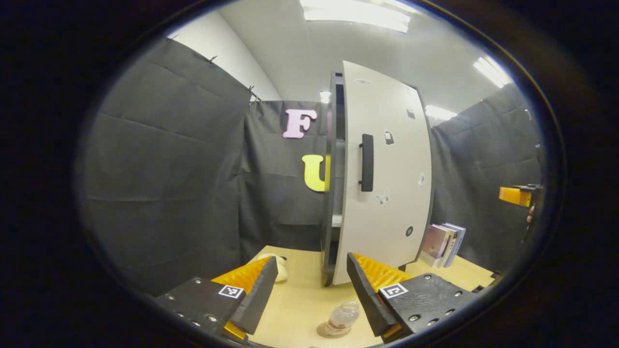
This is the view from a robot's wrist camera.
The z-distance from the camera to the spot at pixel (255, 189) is 26.1 centimetres.
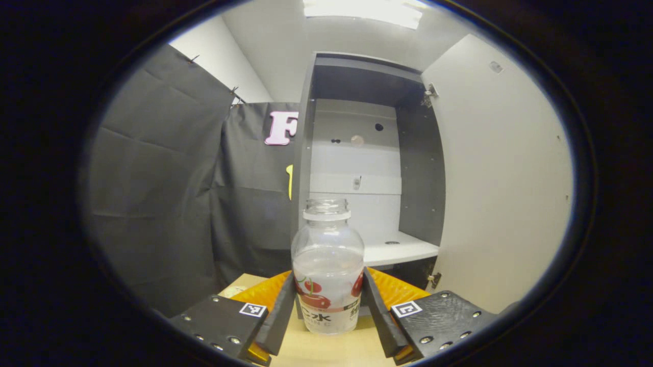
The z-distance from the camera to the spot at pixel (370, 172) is 50.2 centimetres.
